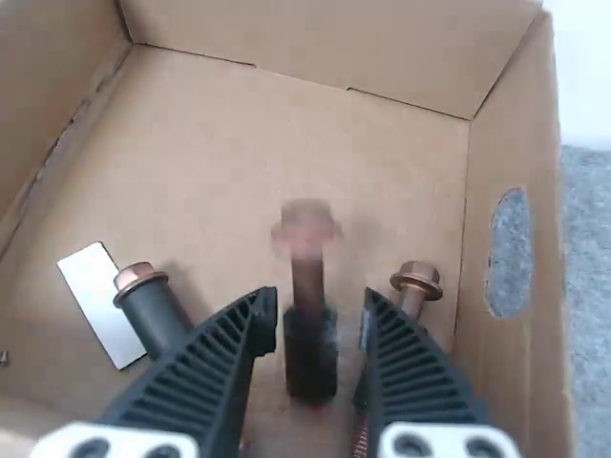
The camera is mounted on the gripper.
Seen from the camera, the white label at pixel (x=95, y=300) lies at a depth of 6.5 inches.
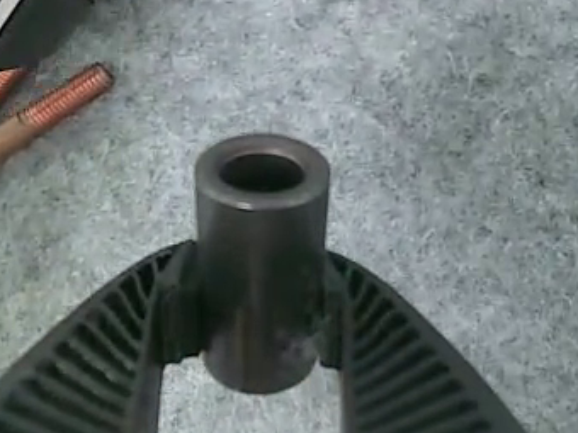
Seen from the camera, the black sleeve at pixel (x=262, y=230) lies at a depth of 4.2 inches.
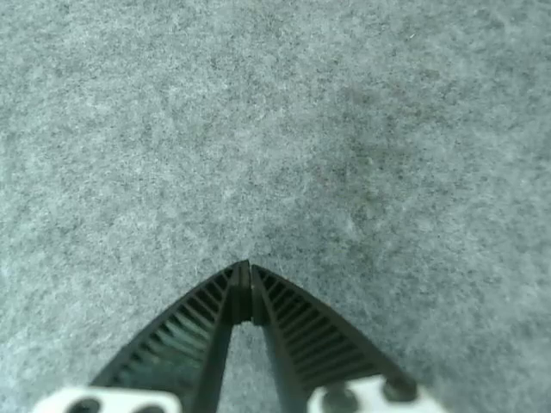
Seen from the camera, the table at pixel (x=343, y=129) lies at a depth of 6.9 inches.
